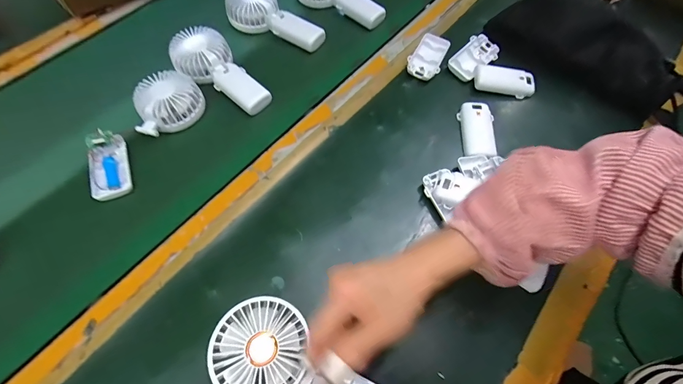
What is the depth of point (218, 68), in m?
0.489
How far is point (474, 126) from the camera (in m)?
0.482
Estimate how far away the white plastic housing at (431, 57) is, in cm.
55.2
